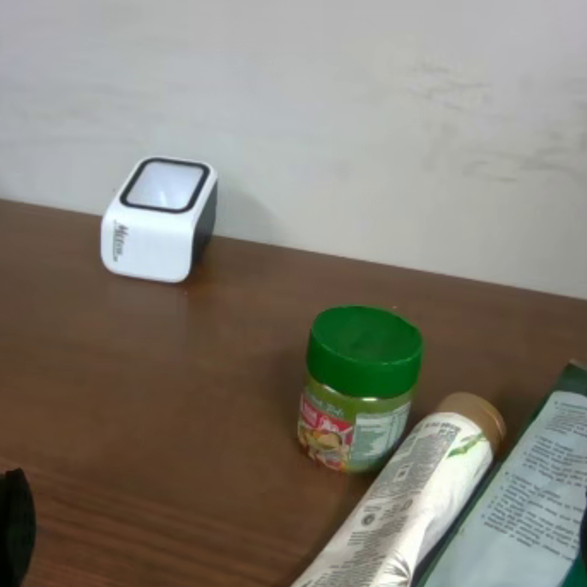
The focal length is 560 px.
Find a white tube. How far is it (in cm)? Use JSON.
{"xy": [356, 581], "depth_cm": 23.6}
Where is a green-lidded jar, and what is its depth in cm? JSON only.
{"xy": [363, 351], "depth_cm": 30.7}
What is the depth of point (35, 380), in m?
0.389
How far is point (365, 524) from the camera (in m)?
0.272
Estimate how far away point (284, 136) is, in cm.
59.0
